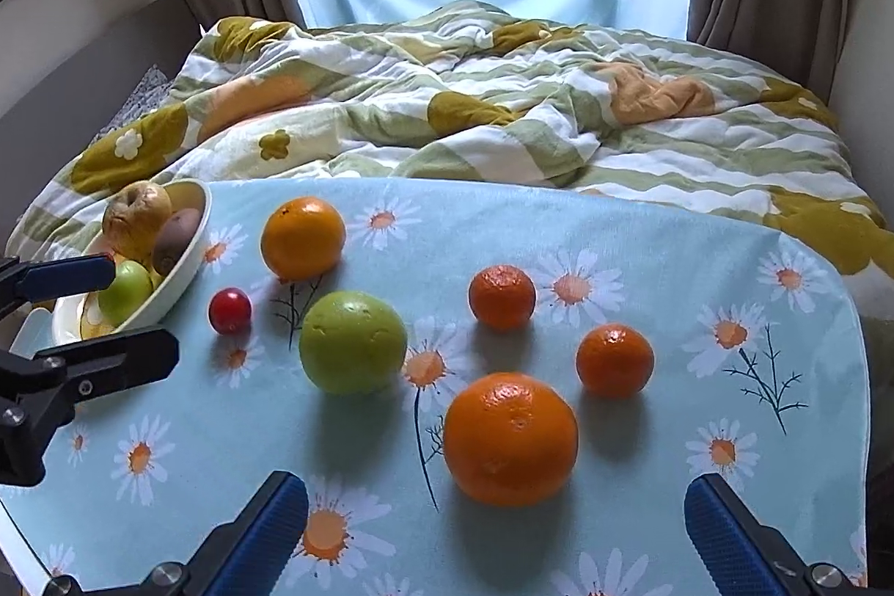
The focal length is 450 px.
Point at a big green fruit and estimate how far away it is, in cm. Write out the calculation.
Pixel: (350, 338)
Edges: (352, 291), (352, 393)
Size in pixels = 393 - 291 = 102 px
True size ~ 5.0 cm
Depth = focal length * true size / size in pixels = 450 * 5.0 / 102 = 22.1 cm
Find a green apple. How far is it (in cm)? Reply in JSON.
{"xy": [130, 288], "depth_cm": 25.6}
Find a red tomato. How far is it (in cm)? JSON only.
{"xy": [228, 311], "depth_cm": 25.5}
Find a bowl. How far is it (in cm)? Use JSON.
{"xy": [183, 192], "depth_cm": 33.7}
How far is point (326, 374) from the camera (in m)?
0.207
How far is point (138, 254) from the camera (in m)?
0.303
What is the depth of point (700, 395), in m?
0.220
